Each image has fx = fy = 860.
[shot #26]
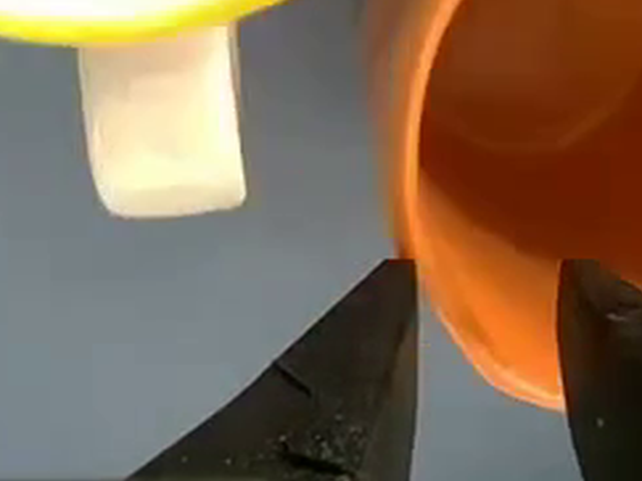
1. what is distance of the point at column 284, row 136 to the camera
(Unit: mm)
About 203 millimeters.
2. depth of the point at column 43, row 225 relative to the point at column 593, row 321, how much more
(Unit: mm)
About 119 millimeters.
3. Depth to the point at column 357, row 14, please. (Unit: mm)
About 190 millimeters.
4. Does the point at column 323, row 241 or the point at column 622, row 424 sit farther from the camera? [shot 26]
The point at column 323, row 241.
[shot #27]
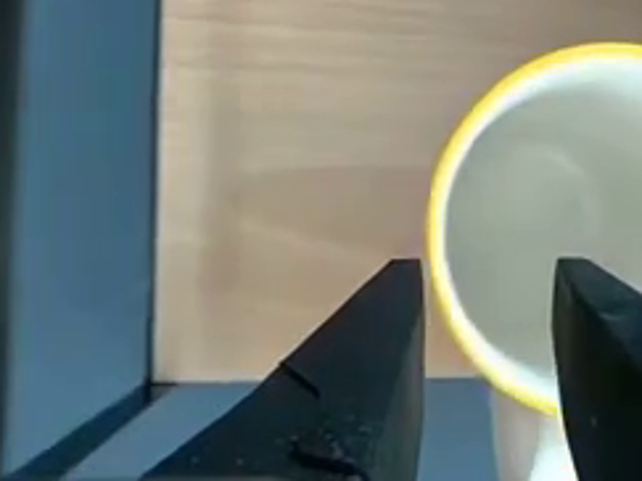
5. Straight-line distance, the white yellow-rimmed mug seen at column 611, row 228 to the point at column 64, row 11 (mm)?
About 222 millimeters.
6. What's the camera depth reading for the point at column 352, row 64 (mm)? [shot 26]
About 196 millimeters.
